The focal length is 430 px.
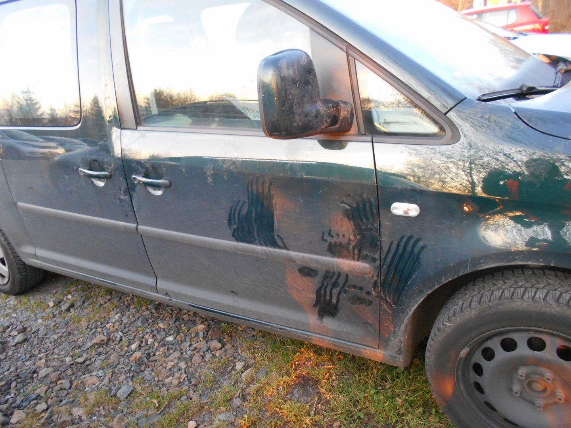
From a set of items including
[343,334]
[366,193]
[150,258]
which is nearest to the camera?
[366,193]

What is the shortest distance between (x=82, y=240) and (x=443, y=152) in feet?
6.40

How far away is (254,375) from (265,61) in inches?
59.5

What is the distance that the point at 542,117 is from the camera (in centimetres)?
132

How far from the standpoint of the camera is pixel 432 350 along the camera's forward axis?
5.32 ft

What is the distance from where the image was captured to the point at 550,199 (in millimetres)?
1281

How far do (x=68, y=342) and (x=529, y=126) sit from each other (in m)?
2.61

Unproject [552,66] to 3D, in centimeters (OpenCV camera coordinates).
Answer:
(130, -72, 211)

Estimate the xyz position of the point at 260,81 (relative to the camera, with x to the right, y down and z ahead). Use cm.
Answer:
(-8, -41, 135)

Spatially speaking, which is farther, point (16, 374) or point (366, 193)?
point (16, 374)

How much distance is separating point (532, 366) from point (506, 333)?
5.8 inches

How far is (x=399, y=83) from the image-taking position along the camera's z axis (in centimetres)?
146

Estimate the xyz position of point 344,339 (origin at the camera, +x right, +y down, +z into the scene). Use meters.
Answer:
(0.25, 0.53, 1.84)

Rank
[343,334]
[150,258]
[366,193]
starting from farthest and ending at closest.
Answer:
[150,258] > [343,334] > [366,193]

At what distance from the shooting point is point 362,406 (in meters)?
1.92

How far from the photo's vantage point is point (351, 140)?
154 cm

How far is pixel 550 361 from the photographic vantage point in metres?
1.42

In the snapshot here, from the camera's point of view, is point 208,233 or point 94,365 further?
point 94,365

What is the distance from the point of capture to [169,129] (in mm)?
1911

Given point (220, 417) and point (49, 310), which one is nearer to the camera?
point (220, 417)

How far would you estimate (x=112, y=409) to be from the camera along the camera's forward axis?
6.80ft

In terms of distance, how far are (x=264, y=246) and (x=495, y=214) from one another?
0.89m

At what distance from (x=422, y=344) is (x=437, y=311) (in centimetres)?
58
